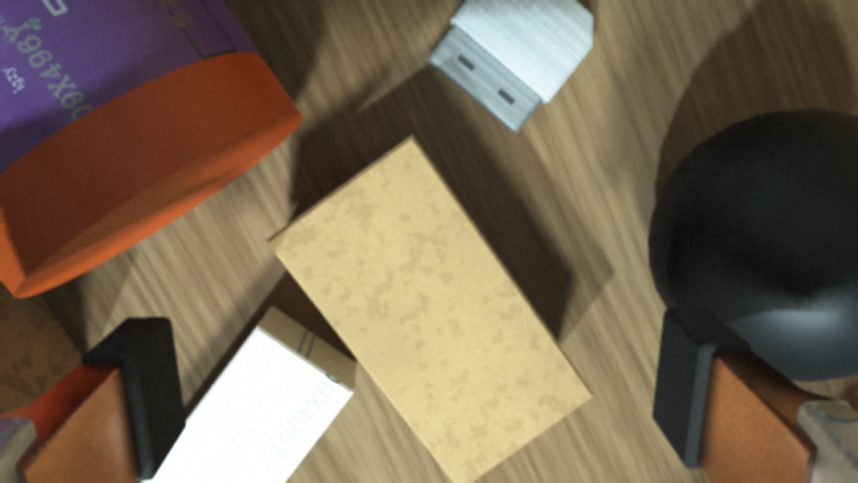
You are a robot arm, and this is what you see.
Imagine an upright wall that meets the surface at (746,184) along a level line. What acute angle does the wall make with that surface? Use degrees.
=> 27 deg
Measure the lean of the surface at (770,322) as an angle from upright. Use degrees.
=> 40 deg
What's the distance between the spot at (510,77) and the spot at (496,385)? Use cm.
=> 8.3 centimeters
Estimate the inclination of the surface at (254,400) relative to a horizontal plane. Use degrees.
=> 0 deg
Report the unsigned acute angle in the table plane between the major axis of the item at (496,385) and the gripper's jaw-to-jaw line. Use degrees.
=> 55 deg
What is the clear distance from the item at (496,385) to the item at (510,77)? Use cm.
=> 2.1 centimeters
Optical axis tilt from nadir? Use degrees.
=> 10 deg
